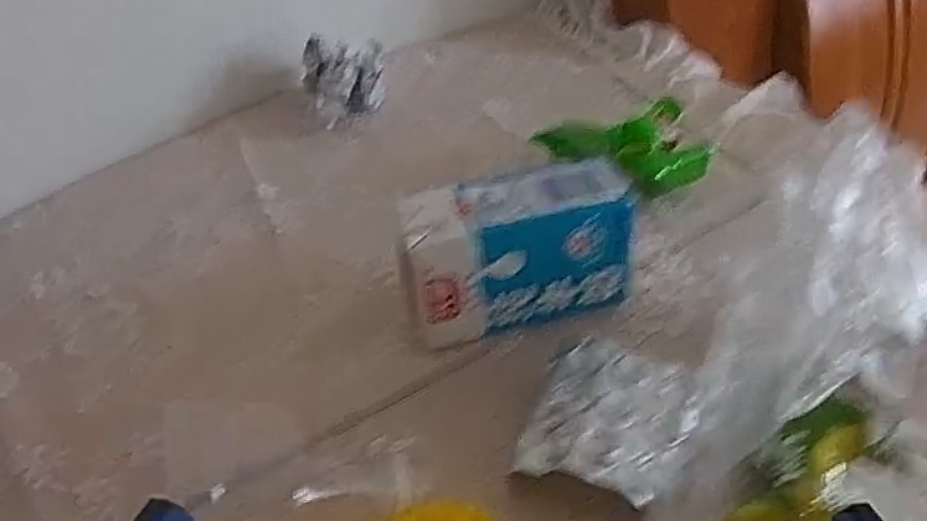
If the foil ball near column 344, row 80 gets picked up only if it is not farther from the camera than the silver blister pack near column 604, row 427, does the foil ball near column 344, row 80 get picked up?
no
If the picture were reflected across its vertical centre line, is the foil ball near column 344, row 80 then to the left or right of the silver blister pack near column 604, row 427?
right
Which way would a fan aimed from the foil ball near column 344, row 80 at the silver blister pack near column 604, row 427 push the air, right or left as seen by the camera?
right
